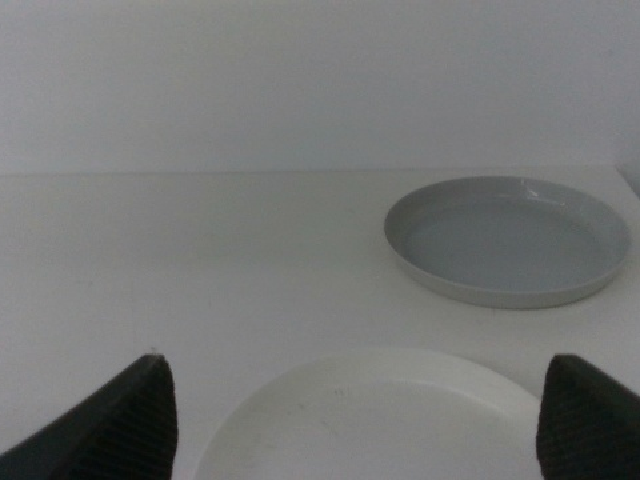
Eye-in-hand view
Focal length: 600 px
Operator: Is the spot at pixel column 183, row 63 nearer to the camera than the spot at pixel column 128, row 312, or the other way round?
A. the spot at pixel column 128, row 312 B. the spot at pixel column 183, row 63
Robot: A.
Operator: Is the white bowl near column 364, row 416 nearer to the camera than the grey bowl near column 506, row 240, or the other way round?
A. the grey bowl B. the white bowl
Robot: B.
Operator: Is the spot at pixel column 359, row 224 nearer to the camera than the spot at pixel column 43, row 306, or the other way round?
A. the spot at pixel column 43, row 306 B. the spot at pixel column 359, row 224
Robot: A.
